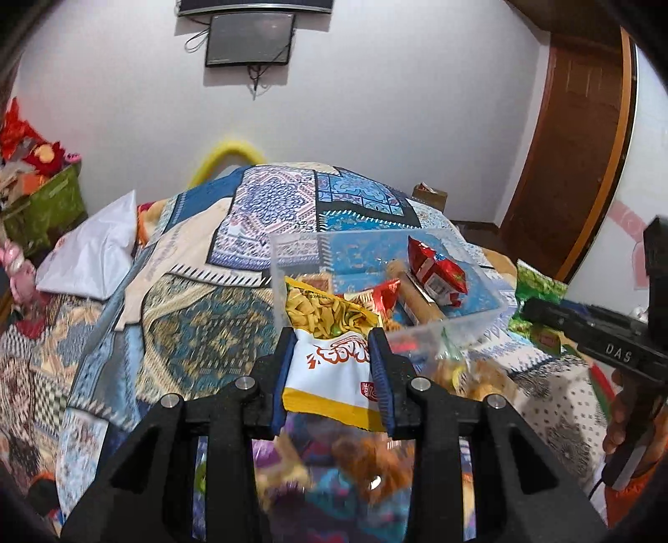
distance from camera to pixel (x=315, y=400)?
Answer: 0.087 m
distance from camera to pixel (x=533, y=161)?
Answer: 1.433 m
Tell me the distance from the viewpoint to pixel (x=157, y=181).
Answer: 1.069 m
